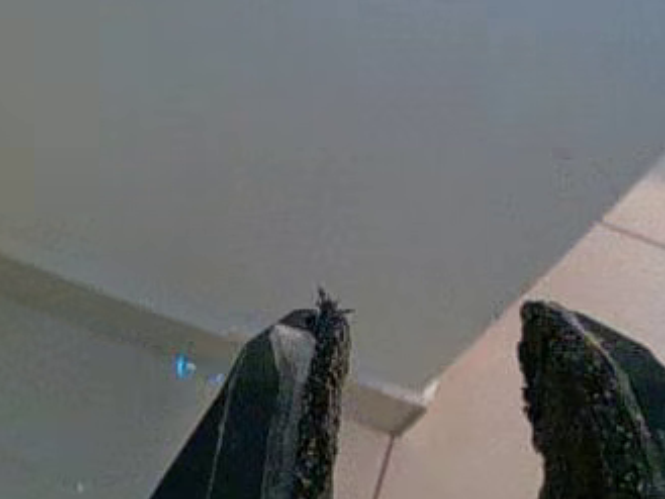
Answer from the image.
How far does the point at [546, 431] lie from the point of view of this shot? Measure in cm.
approximately 10.0 centimeters
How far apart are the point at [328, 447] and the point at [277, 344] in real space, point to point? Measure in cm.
approximately 1.5 centimeters
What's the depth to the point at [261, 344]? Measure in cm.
approximately 9.6 centimeters
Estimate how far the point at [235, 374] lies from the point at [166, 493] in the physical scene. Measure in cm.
approximately 1.7 centimeters
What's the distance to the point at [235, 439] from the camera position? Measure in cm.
approximately 8.1 centimeters
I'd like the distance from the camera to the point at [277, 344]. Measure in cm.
approximately 9.5 centimeters
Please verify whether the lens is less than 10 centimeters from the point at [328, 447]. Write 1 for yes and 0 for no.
1
